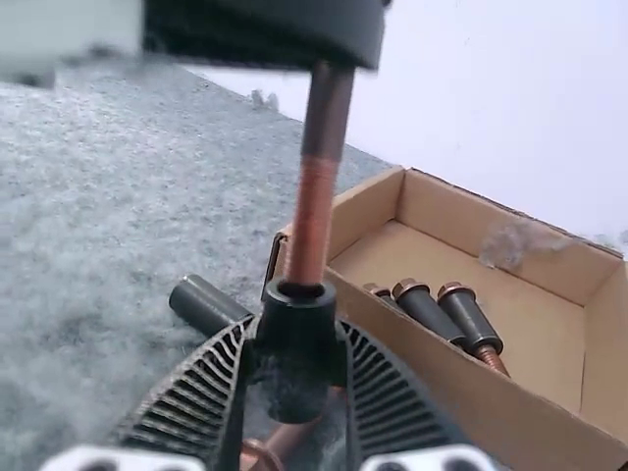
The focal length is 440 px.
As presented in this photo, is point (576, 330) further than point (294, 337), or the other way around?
point (576, 330)

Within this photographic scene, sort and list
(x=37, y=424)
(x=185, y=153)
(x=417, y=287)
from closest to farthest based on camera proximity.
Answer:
(x=37, y=424) → (x=417, y=287) → (x=185, y=153)

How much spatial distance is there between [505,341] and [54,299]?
0.214 m

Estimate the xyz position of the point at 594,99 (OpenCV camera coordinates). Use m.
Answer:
(0.210, -0.106, 0.343)

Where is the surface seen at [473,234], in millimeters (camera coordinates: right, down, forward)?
(101, -1, 299)

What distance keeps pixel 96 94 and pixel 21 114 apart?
0.082 meters

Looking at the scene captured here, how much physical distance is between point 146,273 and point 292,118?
0.318 m

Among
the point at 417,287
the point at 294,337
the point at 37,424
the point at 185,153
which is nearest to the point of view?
the point at 294,337

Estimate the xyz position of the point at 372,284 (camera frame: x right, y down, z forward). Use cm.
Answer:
(2.7, 2.7, 24.6)

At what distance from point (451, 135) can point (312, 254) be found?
339 mm

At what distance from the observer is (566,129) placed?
0.359m

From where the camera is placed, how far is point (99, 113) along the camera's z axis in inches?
14.11

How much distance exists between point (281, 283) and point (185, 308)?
0.296 feet

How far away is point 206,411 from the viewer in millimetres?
86

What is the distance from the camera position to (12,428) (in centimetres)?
13.6

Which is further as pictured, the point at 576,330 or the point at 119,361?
the point at 576,330

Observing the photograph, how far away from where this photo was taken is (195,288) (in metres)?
0.190

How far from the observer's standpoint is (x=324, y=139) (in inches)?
3.84

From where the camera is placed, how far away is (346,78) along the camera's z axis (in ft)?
0.308

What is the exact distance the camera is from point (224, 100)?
481 millimetres

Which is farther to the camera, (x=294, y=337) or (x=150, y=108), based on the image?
(x=150, y=108)

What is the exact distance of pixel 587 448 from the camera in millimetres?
149

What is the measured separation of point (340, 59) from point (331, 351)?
0.069 meters
